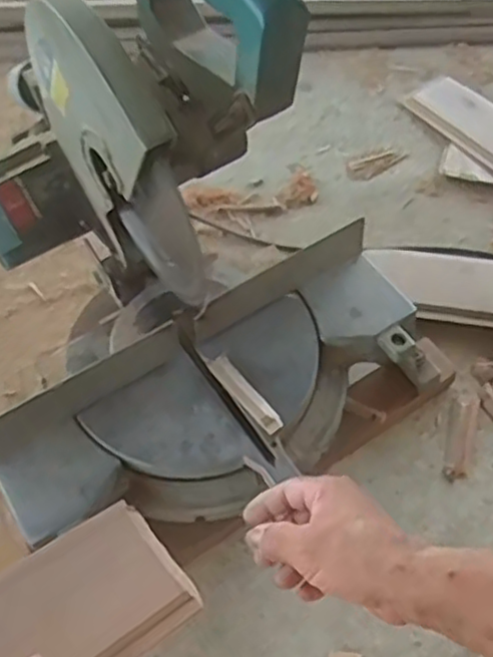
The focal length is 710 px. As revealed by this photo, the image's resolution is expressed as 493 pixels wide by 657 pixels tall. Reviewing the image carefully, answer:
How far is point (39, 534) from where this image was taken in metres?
0.639

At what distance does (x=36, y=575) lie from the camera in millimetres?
475

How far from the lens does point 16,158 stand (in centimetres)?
70.3

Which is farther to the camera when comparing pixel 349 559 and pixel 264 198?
pixel 264 198

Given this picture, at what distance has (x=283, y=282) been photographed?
75.8 cm

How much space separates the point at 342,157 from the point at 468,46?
0.339m

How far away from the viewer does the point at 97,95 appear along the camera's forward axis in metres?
0.484

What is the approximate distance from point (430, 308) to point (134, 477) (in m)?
0.408

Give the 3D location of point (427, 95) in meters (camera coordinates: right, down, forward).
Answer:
(0.282, -0.361, 1.099)

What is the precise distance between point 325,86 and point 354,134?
0.134 metres

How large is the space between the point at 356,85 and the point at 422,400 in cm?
60.2

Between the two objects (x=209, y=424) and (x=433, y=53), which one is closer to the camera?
(x=209, y=424)

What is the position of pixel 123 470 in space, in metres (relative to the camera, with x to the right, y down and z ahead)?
(-0.116, 0.135, 0.672)

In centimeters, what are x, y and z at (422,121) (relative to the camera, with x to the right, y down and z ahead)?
(26.4, -30.9, 105.9)

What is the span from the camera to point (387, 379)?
781mm

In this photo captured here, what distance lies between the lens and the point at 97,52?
46.1 centimetres

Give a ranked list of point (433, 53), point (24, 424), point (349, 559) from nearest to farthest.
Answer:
point (349, 559)
point (24, 424)
point (433, 53)

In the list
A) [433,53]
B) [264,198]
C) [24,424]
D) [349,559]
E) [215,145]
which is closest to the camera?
[349,559]

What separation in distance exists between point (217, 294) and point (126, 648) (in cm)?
37.3

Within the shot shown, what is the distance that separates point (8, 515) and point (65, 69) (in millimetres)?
393

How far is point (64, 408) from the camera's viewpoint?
68.3cm

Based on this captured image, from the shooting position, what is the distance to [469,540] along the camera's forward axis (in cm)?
72.4

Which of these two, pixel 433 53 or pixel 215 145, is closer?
pixel 215 145
